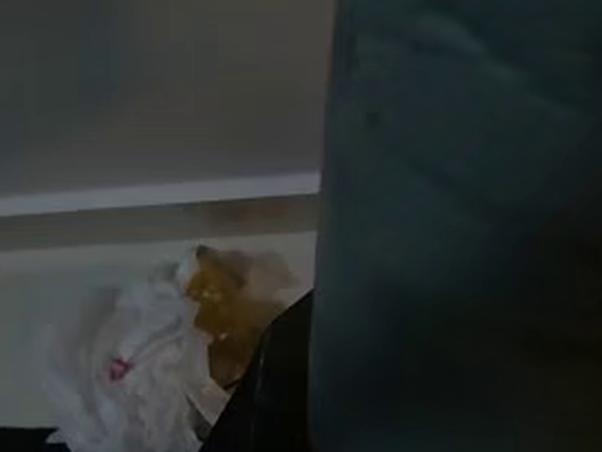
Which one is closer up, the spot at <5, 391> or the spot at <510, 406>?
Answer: spot at <510, 406>
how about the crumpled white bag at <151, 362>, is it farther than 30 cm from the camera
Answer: yep
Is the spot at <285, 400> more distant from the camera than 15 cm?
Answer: nope
